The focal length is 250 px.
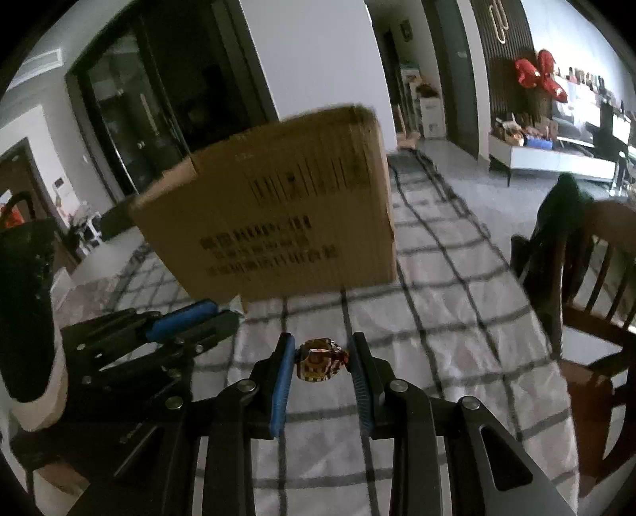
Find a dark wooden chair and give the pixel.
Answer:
(588, 302)

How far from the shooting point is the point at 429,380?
0.515ft

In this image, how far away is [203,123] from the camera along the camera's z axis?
4.130 ft

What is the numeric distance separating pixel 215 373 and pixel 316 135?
21.9 cm

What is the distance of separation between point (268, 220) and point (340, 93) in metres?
1.217

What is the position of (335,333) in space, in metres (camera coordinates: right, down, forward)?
(0.012, 0.053, 0.211)

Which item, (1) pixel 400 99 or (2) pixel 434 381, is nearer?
(2) pixel 434 381

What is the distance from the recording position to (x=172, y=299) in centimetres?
30.9

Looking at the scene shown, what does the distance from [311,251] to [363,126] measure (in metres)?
0.110

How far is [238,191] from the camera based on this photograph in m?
0.165

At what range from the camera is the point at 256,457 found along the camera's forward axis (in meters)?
0.142

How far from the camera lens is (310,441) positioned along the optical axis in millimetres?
146

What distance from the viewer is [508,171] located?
4.934 ft

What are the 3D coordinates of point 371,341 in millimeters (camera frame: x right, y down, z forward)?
(41, 57, 195)

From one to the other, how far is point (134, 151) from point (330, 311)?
2035 mm

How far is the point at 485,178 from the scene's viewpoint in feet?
5.705

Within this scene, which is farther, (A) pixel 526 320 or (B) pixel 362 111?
(B) pixel 362 111

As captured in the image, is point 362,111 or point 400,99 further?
point 400,99
